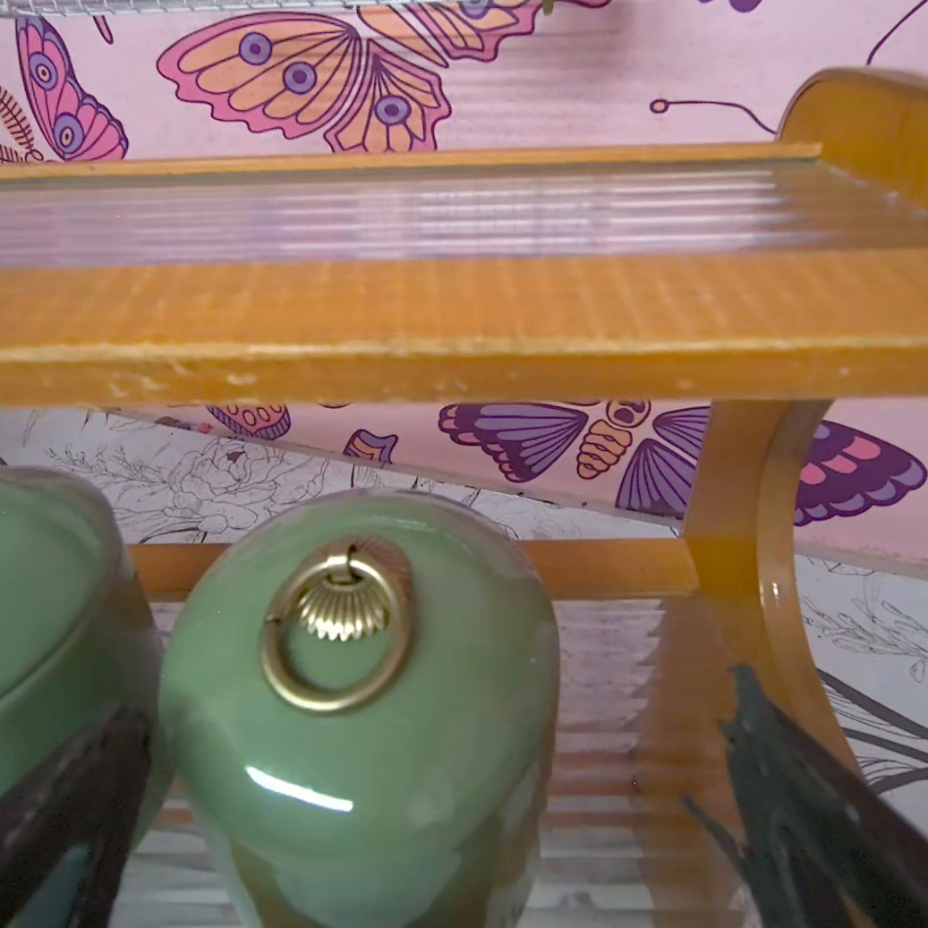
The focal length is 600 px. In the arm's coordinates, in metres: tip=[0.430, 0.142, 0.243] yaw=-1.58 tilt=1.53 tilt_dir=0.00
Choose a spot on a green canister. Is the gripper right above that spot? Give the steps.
Green canister: pixel (359, 694)
Spot straight below the gripper: (434, 736)
Gap right in the image: about -0.011 m
Gap up in the image: about 0.001 m
Image right, in the arm's axes = (cos(yaw), sin(yaw)) = (cos(-1.58), sin(-1.58)) = (-0.009, -1.000)
Image up, in the arm's axes = (-sin(yaw), cos(yaw)) = (1.000, -0.009)
Move = gap right * image right + gap up * image up = -0.011 * (-0.009, -1.000) + 0.001 * (1.000, -0.009) = (0.001, 0.011) m
Target = tip + move = (0.430, 0.142) + (0.001, 0.011) = (0.431, 0.153) m
Length of the move = sqrt(0.001^2 + 0.011^2) = 0.011 m
Lined up (within 0.02 m)? 0.011 < 0.02, so yes
